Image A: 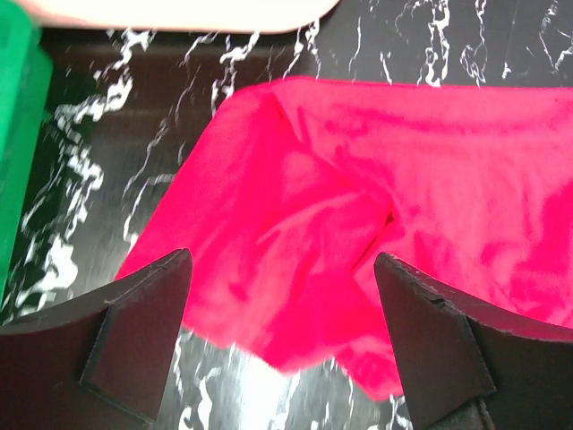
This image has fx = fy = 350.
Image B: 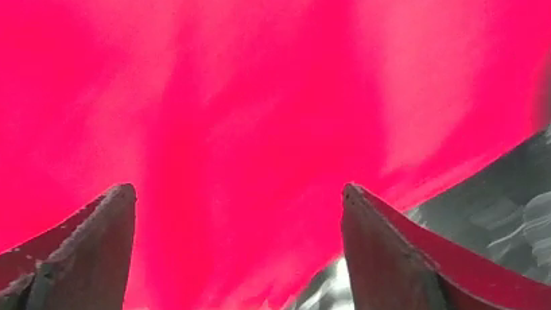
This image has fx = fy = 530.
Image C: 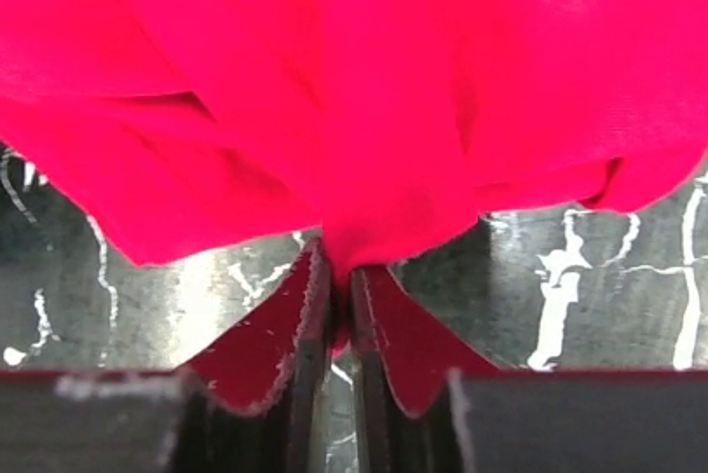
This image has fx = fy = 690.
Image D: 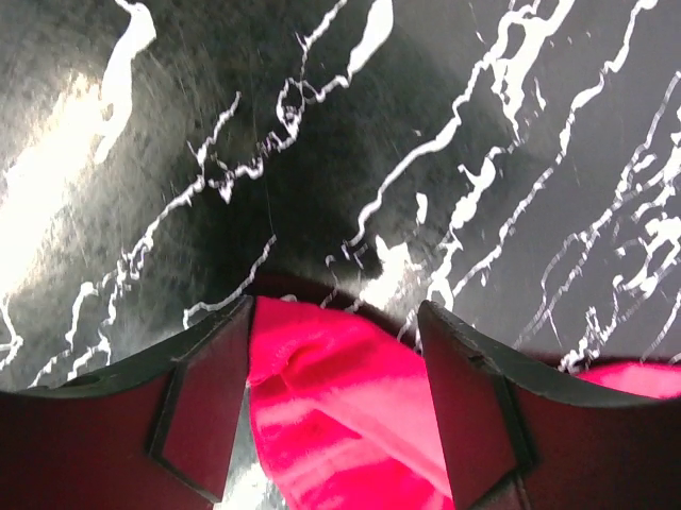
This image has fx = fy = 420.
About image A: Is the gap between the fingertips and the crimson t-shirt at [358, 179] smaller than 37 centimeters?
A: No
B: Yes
B: Yes
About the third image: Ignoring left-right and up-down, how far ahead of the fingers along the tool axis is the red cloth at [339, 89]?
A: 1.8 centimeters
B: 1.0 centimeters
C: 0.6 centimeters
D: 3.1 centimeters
D: 3.1 centimeters
